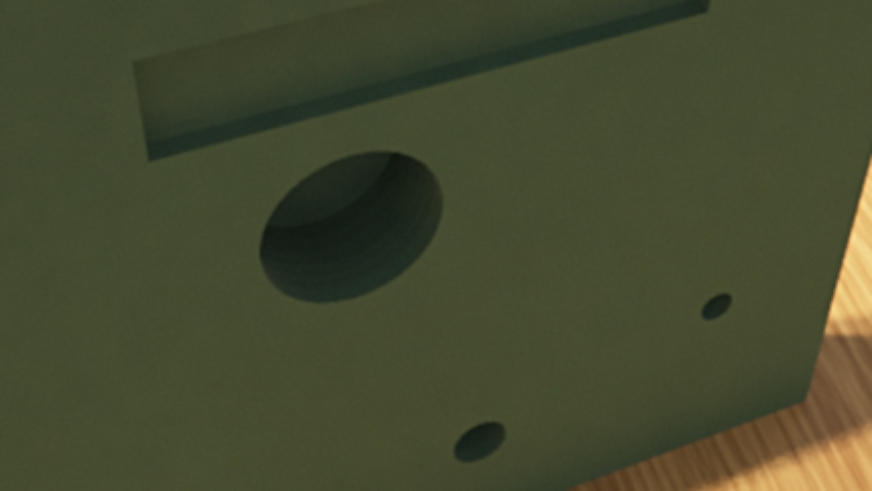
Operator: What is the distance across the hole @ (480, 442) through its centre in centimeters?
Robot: 1.0 centimeters
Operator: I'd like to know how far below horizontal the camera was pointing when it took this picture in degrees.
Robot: 44°
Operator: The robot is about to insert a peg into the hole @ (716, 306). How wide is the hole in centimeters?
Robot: 0.6 centimeters
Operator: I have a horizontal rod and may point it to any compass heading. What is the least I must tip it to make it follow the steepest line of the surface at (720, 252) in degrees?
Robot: 90°
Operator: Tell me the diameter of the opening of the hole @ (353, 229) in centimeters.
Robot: 2.8 centimeters
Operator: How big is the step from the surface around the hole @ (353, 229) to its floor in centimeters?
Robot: 1.8 centimeters
